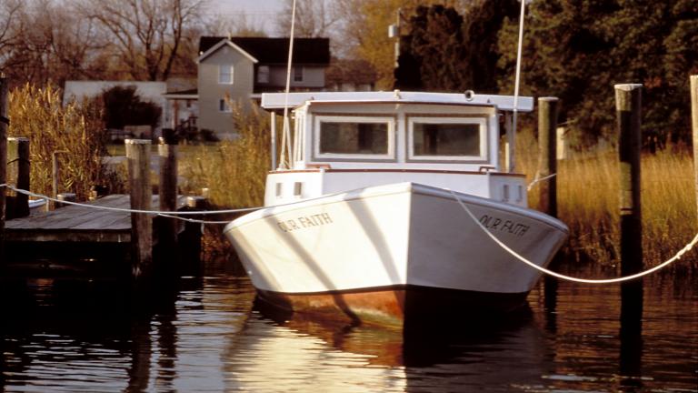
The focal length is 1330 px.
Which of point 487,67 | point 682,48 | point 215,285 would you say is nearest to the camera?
point 215,285

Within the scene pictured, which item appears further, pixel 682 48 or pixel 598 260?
pixel 682 48

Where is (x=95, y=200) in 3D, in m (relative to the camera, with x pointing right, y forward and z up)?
(-4.20, 22.02, -0.07)

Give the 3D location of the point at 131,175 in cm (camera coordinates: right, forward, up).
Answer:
(-273, 1662, 27)

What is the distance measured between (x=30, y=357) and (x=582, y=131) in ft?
80.1

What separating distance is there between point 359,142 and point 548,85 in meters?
21.1

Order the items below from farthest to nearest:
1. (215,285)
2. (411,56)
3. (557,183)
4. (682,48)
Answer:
(411,56)
(682,48)
(557,183)
(215,285)

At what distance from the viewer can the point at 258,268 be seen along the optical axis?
1659cm

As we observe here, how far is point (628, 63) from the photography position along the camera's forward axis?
34250mm

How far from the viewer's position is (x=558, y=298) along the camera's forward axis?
1866 centimetres

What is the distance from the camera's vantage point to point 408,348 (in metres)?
14.1

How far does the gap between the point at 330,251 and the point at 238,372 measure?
244 centimetres

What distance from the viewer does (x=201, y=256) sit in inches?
957

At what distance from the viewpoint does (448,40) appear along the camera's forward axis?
46.8 metres

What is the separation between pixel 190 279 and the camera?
21.0 m

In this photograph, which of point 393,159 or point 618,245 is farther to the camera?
point 618,245

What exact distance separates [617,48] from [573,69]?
1.60 meters

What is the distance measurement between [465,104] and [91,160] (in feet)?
32.8

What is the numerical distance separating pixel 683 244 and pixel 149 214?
27.3ft

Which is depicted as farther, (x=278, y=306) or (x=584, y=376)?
(x=278, y=306)

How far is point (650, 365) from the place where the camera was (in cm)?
1316

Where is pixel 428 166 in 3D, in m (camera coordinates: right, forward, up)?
(0.96, 15.99, 0.37)

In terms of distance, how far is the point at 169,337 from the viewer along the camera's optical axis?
14.8m
